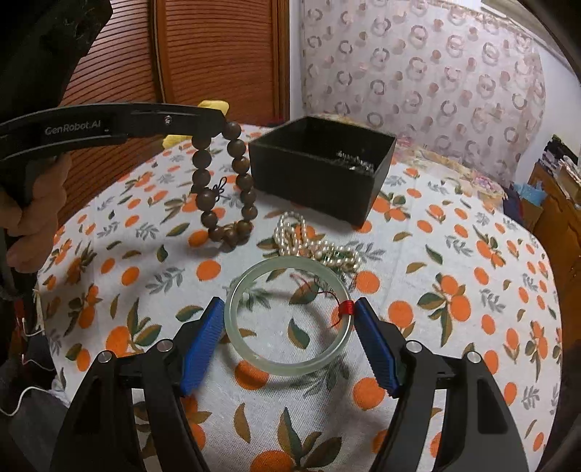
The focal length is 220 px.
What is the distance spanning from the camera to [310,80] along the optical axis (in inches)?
69.47

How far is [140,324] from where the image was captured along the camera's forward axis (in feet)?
0.447

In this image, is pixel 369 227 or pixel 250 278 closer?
pixel 250 278

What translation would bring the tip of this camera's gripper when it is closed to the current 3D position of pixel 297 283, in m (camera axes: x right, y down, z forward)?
(0.005, -0.008, 0.034)

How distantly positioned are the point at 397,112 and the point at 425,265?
6.540 ft

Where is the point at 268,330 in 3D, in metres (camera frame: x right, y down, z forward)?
(-0.013, 0.056, 0.138)

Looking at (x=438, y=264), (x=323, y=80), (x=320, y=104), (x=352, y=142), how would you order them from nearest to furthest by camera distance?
1. (x=438, y=264)
2. (x=352, y=142)
3. (x=323, y=80)
4. (x=320, y=104)

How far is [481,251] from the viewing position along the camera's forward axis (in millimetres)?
178

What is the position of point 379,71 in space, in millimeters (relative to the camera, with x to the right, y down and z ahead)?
(775, -1492, 1377)

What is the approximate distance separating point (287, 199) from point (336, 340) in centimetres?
15.9

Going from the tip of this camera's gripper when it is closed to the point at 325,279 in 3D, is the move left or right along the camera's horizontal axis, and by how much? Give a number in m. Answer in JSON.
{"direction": "right", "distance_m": 0.021}

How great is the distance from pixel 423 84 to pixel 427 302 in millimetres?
2020

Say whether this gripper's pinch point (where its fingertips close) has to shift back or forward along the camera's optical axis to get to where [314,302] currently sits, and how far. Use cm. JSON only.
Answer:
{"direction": "forward", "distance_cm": 2.3}

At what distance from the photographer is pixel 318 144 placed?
0.290 meters

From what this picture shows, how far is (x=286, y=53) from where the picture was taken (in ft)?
4.979

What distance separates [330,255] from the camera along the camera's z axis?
0.167m

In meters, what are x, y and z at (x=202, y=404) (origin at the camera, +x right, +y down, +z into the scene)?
(-0.053, 0.096, 0.102)

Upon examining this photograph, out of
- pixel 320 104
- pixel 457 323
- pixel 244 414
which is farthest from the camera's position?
pixel 320 104

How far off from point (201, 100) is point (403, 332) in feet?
3.398

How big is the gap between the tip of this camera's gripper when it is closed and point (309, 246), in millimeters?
56

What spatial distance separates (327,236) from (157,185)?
0.243 m

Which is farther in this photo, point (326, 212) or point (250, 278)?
point (326, 212)

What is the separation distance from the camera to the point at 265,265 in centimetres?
13.6

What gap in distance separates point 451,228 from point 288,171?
189 mm

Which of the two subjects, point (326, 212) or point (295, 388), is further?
point (326, 212)

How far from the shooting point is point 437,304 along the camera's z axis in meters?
0.144

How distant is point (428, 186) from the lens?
258 millimetres
